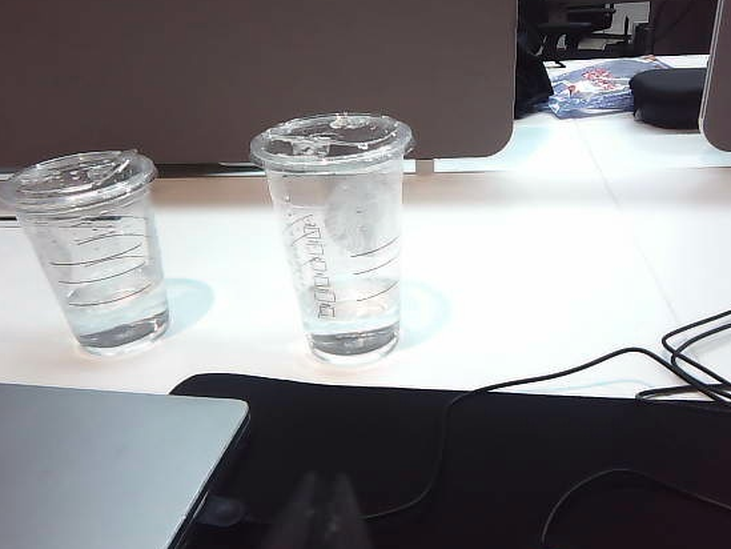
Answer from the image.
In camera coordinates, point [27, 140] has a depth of 793 mm.
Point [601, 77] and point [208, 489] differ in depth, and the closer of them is point [208, 489].
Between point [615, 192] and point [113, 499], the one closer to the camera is point [113, 499].
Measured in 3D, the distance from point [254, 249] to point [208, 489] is 318 mm.
